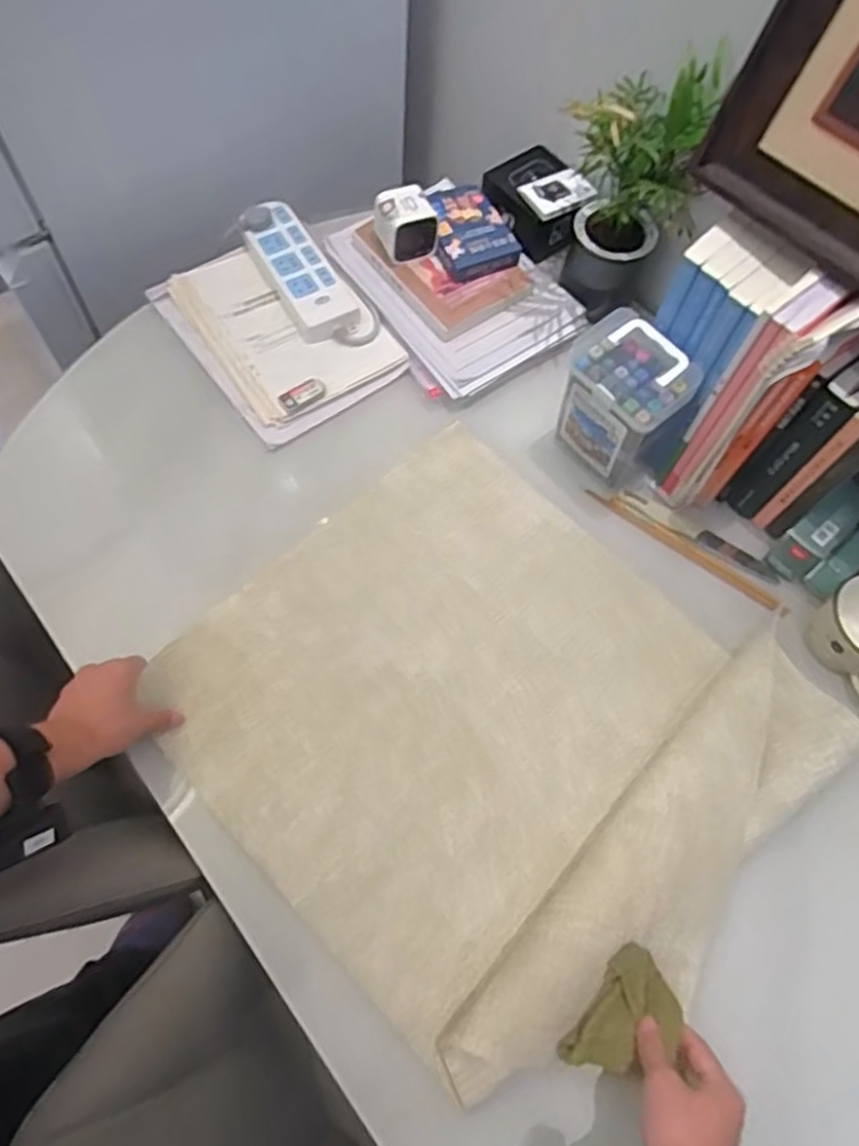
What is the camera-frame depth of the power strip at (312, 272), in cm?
93.6
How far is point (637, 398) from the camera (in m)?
0.754
